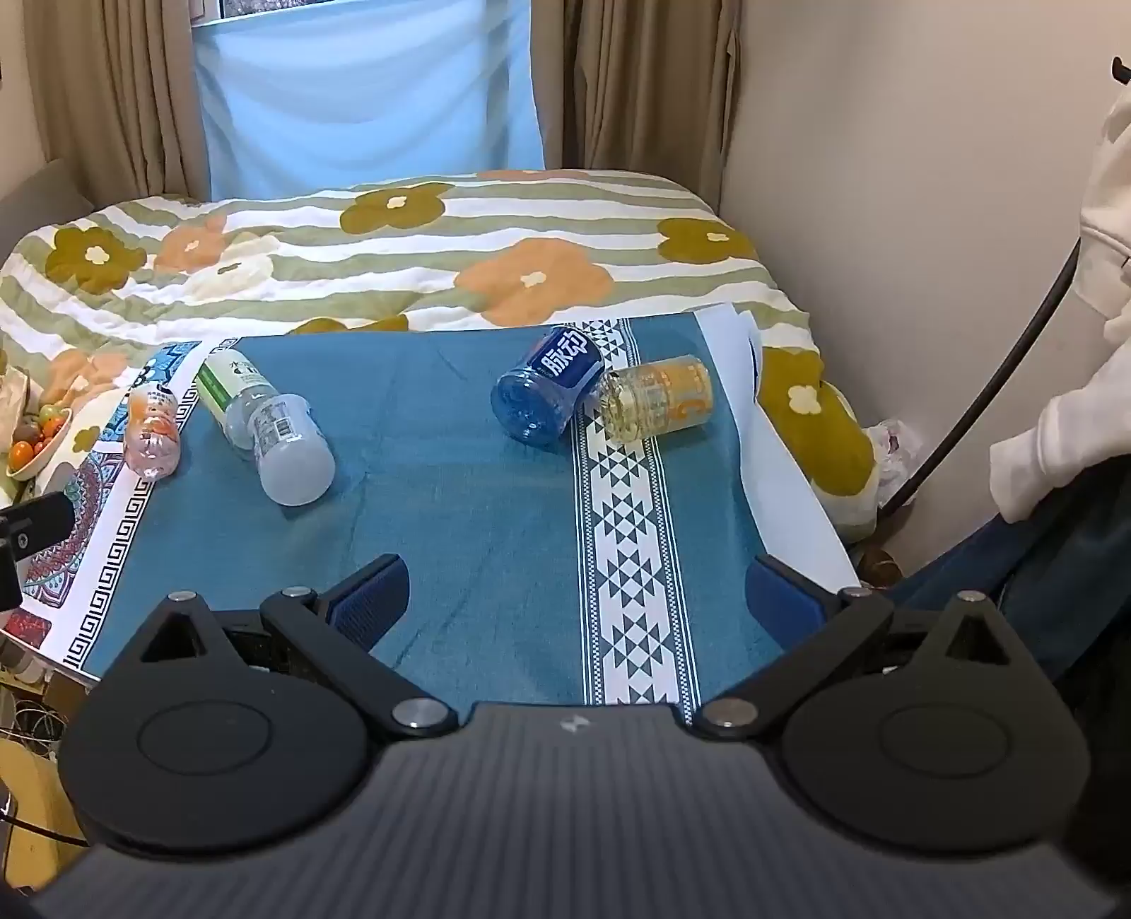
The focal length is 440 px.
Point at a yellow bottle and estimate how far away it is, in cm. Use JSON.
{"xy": [645, 400], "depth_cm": 30.3}
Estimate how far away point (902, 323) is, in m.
0.457
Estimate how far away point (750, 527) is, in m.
0.283
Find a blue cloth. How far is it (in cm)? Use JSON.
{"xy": [504, 620], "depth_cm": 23.7}
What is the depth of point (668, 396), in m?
0.305
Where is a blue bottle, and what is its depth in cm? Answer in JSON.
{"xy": [536, 396], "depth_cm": 28.9}
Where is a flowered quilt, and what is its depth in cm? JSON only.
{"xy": [485, 250], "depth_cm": 57.2}
